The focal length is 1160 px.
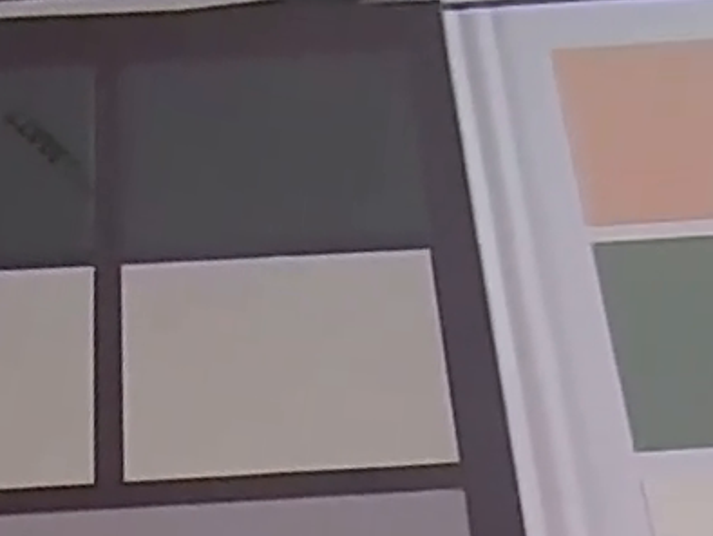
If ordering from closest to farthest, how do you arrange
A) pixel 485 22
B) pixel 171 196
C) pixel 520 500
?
pixel 520 500 → pixel 171 196 → pixel 485 22

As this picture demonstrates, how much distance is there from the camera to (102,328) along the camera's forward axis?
39.5cm

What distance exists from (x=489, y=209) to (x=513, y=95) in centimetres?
5.2

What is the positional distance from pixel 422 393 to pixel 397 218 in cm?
6.8

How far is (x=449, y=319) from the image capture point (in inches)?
16.08

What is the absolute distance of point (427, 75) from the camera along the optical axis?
0.46 metres

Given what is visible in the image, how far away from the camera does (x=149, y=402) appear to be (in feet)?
1.26

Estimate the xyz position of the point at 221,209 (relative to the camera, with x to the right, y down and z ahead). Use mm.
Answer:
(-49, -21, 421)

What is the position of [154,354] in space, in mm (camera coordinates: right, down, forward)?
(-69, 29, 392)

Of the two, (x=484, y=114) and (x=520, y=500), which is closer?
(x=520, y=500)

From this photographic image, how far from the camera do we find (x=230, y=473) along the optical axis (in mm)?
380

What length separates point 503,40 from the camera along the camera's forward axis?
47.1 centimetres

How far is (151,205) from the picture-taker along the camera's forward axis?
0.42 metres

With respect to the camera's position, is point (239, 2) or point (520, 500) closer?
point (520, 500)

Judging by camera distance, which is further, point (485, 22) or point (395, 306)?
point (485, 22)

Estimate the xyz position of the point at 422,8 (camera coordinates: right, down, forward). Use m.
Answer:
(0.026, -0.105, 0.481)

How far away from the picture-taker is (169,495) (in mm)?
375

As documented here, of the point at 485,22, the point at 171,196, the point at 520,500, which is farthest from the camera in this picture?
the point at 485,22

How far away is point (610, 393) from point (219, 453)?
0.440ft

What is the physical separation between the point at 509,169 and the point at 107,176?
14.9 cm

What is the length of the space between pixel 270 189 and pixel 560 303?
0.11 meters

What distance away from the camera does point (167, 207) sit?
418 mm

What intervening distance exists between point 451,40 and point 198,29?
0.10 m
